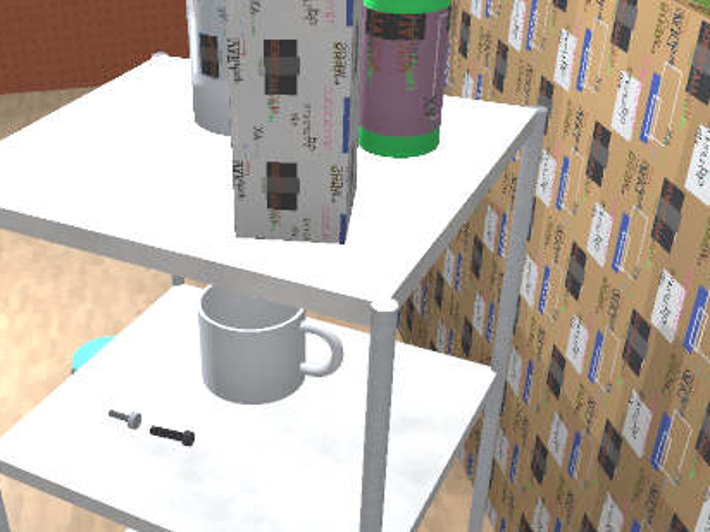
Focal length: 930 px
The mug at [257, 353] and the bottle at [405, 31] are 29 centimeters apart.
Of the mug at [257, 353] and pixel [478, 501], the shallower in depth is the mug at [257, 353].
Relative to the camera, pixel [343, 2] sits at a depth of 47 centimeters.
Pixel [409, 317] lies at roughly 226 centimeters from the camera.
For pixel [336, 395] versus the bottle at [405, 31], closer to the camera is the bottle at [405, 31].
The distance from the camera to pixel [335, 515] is 68 centimeters.
